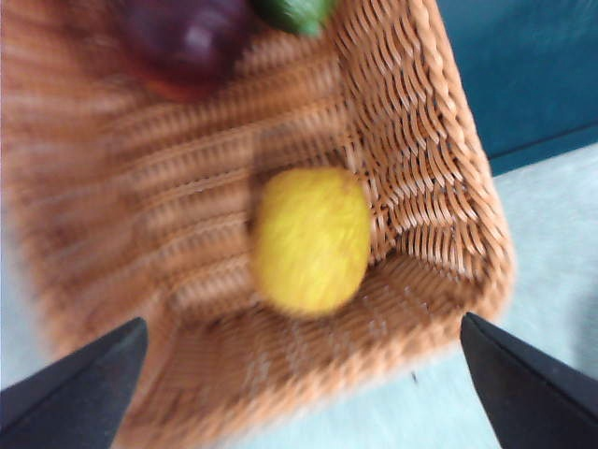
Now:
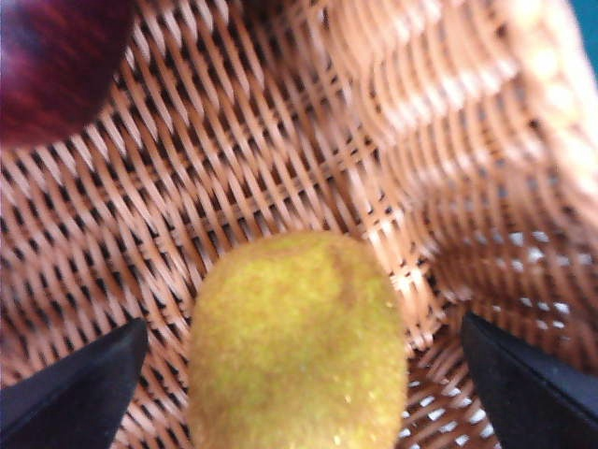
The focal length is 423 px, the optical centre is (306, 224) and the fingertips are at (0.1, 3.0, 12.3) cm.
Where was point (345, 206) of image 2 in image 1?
[341, 166]
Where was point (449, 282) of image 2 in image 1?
[399, 220]
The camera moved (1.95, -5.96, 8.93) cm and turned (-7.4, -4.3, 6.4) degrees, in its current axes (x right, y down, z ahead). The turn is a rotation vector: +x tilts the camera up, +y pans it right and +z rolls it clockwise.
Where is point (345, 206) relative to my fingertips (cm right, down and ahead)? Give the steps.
Same point in image 1: (341, 166)
Lens distortion: small
Without the rotation = (341, 166) rotated by (7.4, 4.3, -6.4) degrees = (365, 103)
Parallax in y = 103 - 206 = -103 px
Pixels from centre = 103 - 224 = -121 px
Depth = (focal length × move down - pixels from centre × move ahead) / parallax = (423 × (-5.96) - (-121) × 8.93) / (-103) = (-2521.08 - (-1080.53)) / (-103) = -1440.55 / (-103) = 14.0 cm
Right of the camera = (x - centre x) × depth / focal length = (345 - 306) × 14.0 / 423 = 1.3 cm
Down from the camera = (y - centre y) × depth / focal length = (206 - 224) × 14.0 / 423 = -0.6 cm
From the fingertips = (right, down, depth) - fingertips = (1.3, -0.6, 14.0) - (0.1, 3.0, 12.3) = (1.2, -3.6, 1.7) cm
Is that point where the fingertips would close? no
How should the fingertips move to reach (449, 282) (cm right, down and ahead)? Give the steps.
Same point in image 1: (399, 220)
Lens distortion: small
Without the rotation = (399, 220) rotated by (7.4, 4.3, -6.4) degrees = (430, 152)
Parallax in y = 152 - 282 = -130 px
Pixels from centre = 152 - 224 = -72 px
Depth = (focal length × move down - pixels from centre × move ahead) / parallax = (423 × (-5.96) - (-72) × 8.93) / (-130) = (-2521.08 - (-642.96)) / (-130) = -1878.12 / (-130) = 14.4 cm
Right of the camera = (x - centre x) × depth / focal length = (449 - 306) × 14.4 / 423 = 4.9 cm
Down from the camera = (y - centre y) × depth / focal length = (282 - 224) × 14.4 / 423 = 2.0 cm
From the fingertips = (right, down, depth) - fingertips = (4.9, 2.0, 14.4) - (0.1, 3.0, 12.3) = (4.8, -1.0, 2.1) cm
Is that point where the fingertips would close? no
